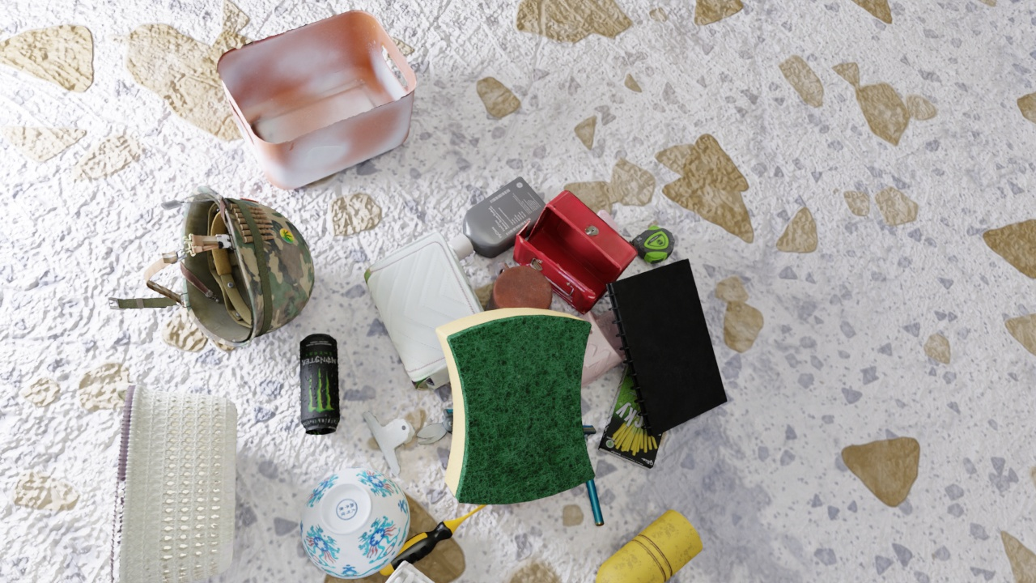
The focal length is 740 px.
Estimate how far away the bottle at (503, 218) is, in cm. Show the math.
Edge pixels: (454, 251), (539, 196)
Actual size across the line of sight: about 16.2 cm
Size in the image = sqrt((539 - 454)^2 + (251 - 196)^2) = 101 px
Distance = focal length * actual size / size in the image = 740 * 16.2 / 101 = 118.7 cm
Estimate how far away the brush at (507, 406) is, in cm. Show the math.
Edge pixels: (513, 308), (513, 504)
Actual size across the line of sight: about 26.4 cm
Size in the image = 504 - 308 = 196 px
Distance = focal length * actual size / size in the image = 740 * 26.4 / 196 = 99.7 cm
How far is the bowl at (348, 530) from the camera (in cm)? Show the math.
Edge pixels: (355, 467), (355, 578)
Actual size across the line of sight: about 14.3 cm
Size in the image = 578 - 467 = 111 px
Distance = focal length * actual size / size in the image = 740 * 14.3 / 111 = 95.3 cm
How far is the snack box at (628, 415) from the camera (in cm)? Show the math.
Edge pixels: (627, 369), (600, 450)
Actual size across the line of sight: about 12.7 cm
Size in the image = sqrt((627 - 600)^2 + (450 - 369)^2) = 85 px
Distance = focal length * actual size / size in the image = 740 * 12.7 / 85 = 110.6 cm
